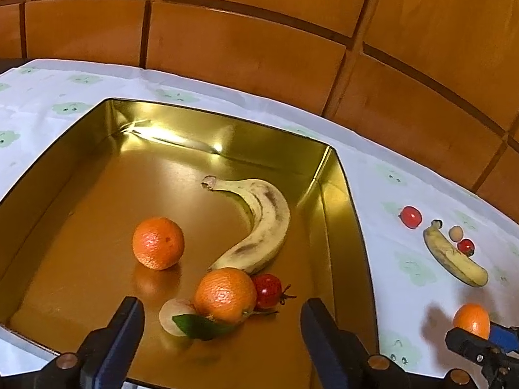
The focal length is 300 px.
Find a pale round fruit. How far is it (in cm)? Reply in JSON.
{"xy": [176, 305], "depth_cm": 18.6}
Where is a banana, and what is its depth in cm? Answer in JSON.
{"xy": [443, 251], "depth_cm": 30.0}
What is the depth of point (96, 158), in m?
0.307
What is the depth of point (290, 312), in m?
0.226
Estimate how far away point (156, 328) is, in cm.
19.7
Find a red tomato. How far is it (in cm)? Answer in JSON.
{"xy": [271, 295], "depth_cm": 20.8}
